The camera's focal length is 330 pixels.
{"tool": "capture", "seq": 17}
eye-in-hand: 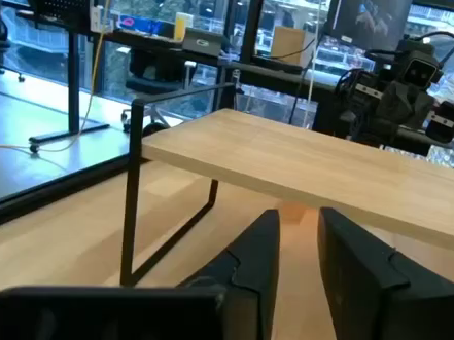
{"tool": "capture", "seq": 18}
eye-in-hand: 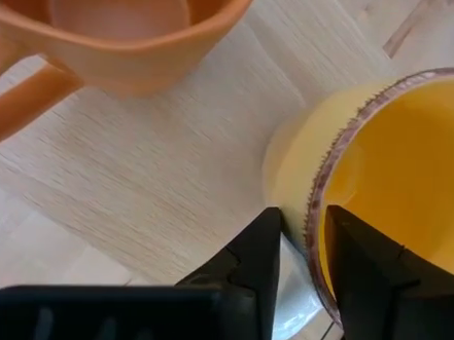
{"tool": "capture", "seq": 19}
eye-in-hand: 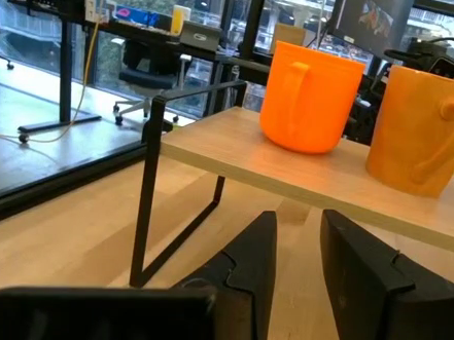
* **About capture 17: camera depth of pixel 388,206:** 0.23 metres.
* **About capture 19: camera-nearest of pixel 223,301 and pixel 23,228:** Pixel 223,301.
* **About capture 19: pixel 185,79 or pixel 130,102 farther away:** Pixel 130,102.
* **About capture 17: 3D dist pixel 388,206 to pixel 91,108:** 3.17 metres.
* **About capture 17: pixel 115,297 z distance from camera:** 0.04 metres.
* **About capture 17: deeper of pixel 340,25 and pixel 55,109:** Pixel 55,109.
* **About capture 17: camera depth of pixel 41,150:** 2.30 metres.
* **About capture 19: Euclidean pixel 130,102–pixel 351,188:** 3.26 metres.
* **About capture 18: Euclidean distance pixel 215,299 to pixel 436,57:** 0.49 metres.
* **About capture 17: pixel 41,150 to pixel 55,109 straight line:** 0.77 metres.
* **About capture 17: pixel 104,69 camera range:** 3.05 metres.
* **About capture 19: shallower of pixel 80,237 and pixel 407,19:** Pixel 80,237.
